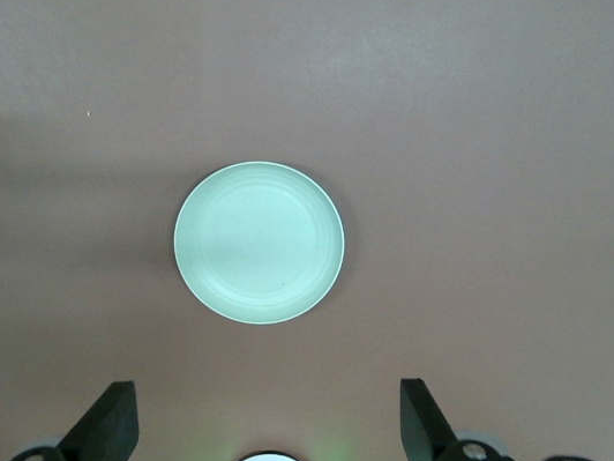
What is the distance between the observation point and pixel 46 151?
0.57 meters

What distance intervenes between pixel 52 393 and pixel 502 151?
733 mm

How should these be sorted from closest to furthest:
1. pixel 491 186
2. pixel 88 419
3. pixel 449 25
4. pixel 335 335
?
pixel 88 419 → pixel 449 25 → pixel 491 186 → pixel 335 335

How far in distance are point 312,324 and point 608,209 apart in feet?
1.43

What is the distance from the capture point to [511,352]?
2.188ft

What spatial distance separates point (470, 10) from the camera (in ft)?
1.77

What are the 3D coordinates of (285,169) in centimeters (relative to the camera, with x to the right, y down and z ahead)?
(-2.8, -7.9, 57.4)

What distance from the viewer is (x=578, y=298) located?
646 millimetres

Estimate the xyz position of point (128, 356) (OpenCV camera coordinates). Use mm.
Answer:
(-262, 185, 651)

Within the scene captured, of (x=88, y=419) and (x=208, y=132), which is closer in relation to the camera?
(x=88, y=419)

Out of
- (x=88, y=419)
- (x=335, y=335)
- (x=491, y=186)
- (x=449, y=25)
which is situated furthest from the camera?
(x=335, y=335)

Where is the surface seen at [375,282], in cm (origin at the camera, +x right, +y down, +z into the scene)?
(9.6, 7.3, 63.1)

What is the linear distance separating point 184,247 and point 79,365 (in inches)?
10.11

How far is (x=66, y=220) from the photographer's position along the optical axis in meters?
0.59

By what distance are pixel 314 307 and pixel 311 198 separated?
0.526 feet

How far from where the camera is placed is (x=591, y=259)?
63.0 cm

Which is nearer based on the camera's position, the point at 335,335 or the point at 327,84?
the point at 327,84

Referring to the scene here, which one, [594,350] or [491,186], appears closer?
[491,186]

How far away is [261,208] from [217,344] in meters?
0.22

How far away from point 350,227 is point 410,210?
0.273ft

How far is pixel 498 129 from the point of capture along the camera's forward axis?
57.8 centimetres

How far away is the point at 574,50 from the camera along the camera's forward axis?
55.4 centimetres

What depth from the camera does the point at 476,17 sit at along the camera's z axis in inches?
21.30
